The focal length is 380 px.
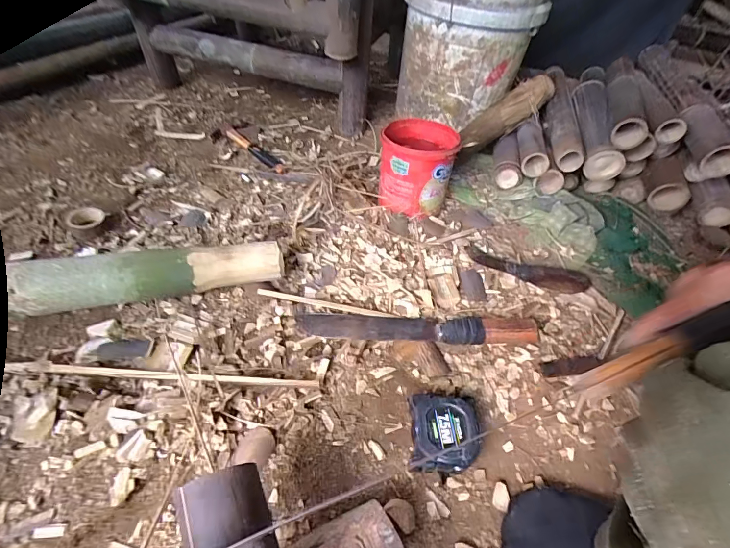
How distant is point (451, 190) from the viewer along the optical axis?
0.817 m

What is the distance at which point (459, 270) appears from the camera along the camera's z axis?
0.669 m

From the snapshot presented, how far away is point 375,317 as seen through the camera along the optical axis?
0.571m

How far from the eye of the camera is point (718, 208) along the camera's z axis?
753 millimetres

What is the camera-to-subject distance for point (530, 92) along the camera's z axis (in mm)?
872

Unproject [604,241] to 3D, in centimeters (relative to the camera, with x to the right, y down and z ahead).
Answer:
(47.8, -6.4, 76.1)

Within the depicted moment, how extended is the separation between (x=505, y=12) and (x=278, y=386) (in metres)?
0.781

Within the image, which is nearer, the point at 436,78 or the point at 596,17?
the point at 436,78

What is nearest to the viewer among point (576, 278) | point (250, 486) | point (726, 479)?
point (726, 479)

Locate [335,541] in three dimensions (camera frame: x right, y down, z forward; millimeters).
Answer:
(-27, 244, 348)

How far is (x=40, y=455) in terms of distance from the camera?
1.331 ft

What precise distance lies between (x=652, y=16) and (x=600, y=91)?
0.620 m

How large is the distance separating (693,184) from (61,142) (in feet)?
4.421

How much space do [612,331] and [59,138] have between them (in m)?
1.170

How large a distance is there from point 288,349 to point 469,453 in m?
0.266

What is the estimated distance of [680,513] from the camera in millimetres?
136

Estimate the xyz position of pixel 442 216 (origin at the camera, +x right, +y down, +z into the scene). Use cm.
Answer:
(15.5, -11.5, 76.5)

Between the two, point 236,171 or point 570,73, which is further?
point 570,73

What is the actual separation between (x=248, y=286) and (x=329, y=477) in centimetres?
29.4

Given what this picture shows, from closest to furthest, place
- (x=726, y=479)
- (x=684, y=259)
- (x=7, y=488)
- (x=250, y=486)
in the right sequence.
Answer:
1. (x=726, y=479)
2. (x=250, y=486)
3. (x=7, y=488)
4. (x=684, y=259)

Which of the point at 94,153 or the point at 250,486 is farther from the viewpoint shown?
the point at 94,153

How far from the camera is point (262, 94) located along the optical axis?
1091mm

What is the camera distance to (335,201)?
2.381 feet
